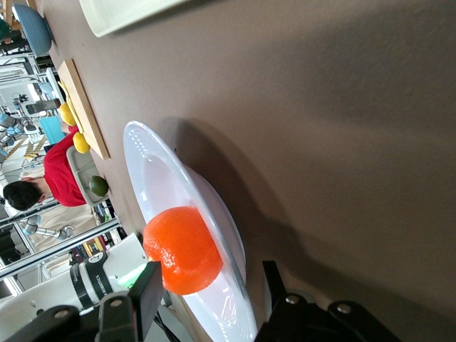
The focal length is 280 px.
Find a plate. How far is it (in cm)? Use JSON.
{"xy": [162, 181], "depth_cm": 27.6}
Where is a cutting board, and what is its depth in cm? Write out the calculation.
Position in the image: (68, 75)
Edge pixels: (63, 61), (99, 156)
Apparent size = sqrt((99 - 63)^2 + (156 - 61)^2) = 102 px
Real size ≈ 23.6 cm
Depth = focal length * real size / apparent size = 280 * 23.6 / 102 = 64.8 cm
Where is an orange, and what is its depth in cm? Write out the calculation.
Position in the image: (178, 240)
Edge pixels: (162, 211), (201, 289)
Apparent size = sqrt((201 - 162)^2 + (289 - 211)^2) = 87 px
Real size ≈ 6.4 cm
Depth = focal length * real size / apparent size = 280 * 6.4 / 87 = 20.6 cm
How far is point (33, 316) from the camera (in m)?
0.587
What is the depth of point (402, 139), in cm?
8.6
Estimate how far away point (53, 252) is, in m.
1.330
